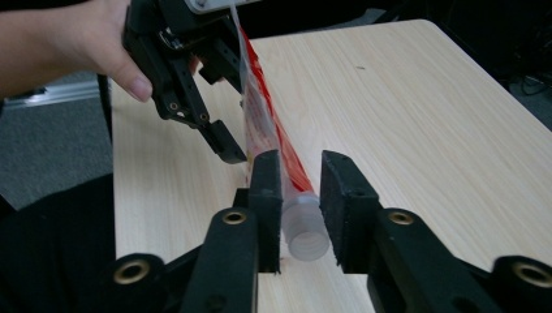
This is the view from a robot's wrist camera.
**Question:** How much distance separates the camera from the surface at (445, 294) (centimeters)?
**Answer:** 4.8

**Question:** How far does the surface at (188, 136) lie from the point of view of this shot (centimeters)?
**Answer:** 36.0

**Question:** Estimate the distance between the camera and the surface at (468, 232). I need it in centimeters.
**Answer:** 31.6

